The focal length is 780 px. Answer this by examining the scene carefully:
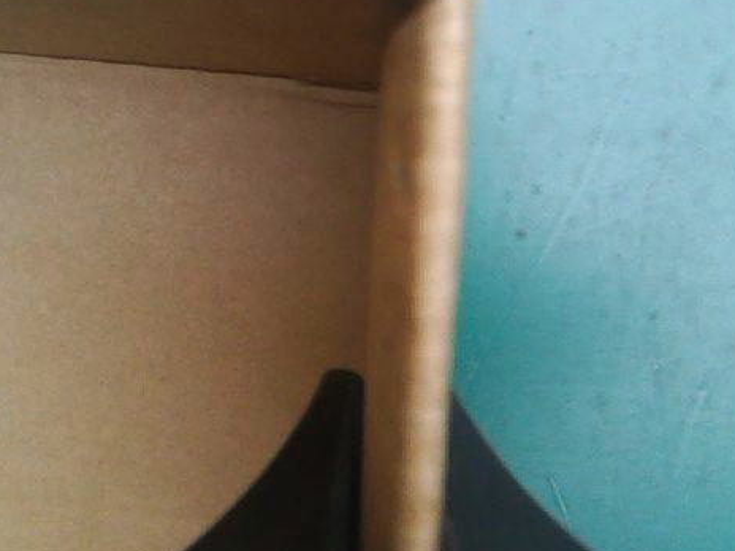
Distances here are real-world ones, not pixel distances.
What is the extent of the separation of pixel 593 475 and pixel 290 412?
6.2 cm

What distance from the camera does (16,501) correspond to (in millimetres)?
170

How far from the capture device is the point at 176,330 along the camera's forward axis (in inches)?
6.31

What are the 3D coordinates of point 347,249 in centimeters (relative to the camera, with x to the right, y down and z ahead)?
(-0.4, -0.5, 15.6)

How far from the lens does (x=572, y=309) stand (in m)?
0.154

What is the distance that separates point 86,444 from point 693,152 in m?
0.134

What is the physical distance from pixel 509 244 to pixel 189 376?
0.070 meters

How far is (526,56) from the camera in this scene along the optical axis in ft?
0.477

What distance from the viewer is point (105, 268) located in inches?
6.20

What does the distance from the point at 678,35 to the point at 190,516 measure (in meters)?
0.136

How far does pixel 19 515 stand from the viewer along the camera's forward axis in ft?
0.558

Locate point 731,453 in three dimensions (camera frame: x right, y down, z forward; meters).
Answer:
(0.072, 0.035, 0.158)

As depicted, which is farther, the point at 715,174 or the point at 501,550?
the point at 715,174

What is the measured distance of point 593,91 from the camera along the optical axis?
146 millimetres

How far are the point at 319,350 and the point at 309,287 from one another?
0.53 inches

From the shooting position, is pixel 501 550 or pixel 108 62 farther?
pixel 108 62

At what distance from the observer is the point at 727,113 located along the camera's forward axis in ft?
0.478

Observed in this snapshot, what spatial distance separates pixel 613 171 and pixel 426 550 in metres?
0.095

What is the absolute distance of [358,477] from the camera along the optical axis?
93mm

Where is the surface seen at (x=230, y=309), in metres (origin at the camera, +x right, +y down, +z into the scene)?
(-0.028, 0.007, 0.159)
